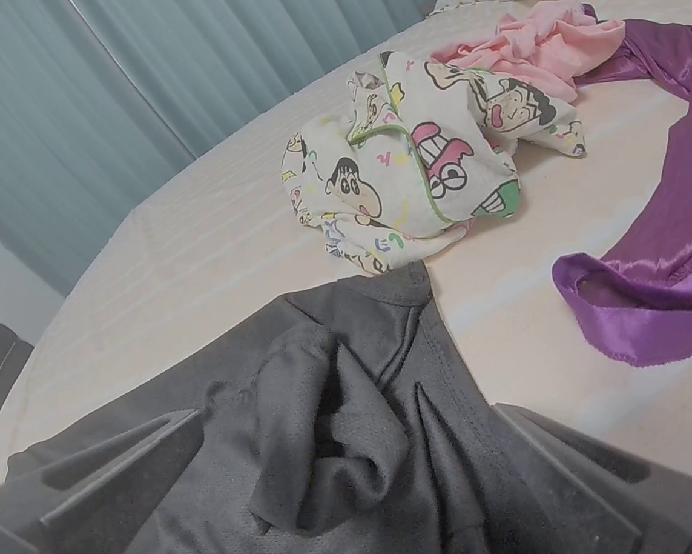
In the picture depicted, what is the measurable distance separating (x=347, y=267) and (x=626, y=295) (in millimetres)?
176

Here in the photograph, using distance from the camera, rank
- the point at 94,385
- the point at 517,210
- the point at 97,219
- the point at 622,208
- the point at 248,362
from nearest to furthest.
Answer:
1. the point at 622,208
2. the point at 517,210
3. the point at 248,362
4. the point at 94,385
5. the point at 97,219

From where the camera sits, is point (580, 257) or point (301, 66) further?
point (301, 66)

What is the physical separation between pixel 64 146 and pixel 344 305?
210.1cm

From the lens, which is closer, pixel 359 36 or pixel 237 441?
pixel 237 441

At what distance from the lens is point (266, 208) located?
1.287 ft

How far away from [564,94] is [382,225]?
0.646 feet

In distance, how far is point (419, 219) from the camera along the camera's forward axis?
18.1 centimetres

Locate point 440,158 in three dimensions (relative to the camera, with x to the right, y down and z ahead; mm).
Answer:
(52, -64, 160)

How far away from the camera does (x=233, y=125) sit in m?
1.418

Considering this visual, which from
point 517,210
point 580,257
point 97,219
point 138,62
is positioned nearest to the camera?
point 580,257

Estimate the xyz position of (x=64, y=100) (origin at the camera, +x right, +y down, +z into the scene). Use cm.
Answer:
(-150.4, -91.6, 114.9)

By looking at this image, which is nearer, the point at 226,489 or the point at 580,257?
the point at 580,257

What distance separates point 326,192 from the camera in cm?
25.0

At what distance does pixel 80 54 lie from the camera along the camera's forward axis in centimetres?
102.5

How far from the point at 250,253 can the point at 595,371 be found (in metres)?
0.311

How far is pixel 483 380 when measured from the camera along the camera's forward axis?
0.136 metres

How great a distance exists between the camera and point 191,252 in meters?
0.431

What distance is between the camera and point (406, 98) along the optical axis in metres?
0.169

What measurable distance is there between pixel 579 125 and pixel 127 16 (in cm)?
176.7

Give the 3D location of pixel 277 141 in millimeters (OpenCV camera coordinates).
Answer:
(-145, -287, 624)

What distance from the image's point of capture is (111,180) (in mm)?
1507

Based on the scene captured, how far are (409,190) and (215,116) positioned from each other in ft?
5.124
